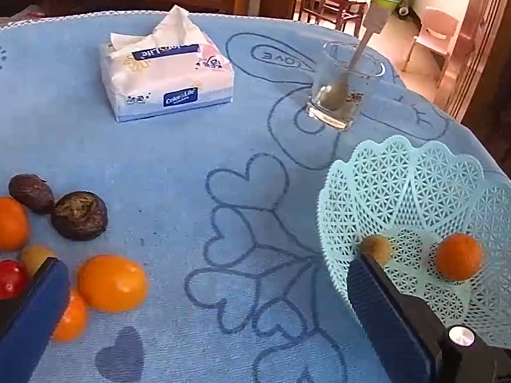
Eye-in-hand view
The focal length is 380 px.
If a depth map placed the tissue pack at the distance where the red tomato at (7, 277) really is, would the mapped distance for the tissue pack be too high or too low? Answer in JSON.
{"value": "too low"}
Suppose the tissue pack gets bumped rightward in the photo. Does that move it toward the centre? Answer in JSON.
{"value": "yes"}
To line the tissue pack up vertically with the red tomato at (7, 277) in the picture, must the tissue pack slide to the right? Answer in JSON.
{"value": "no"}
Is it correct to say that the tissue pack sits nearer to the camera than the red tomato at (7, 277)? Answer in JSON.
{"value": "no"}
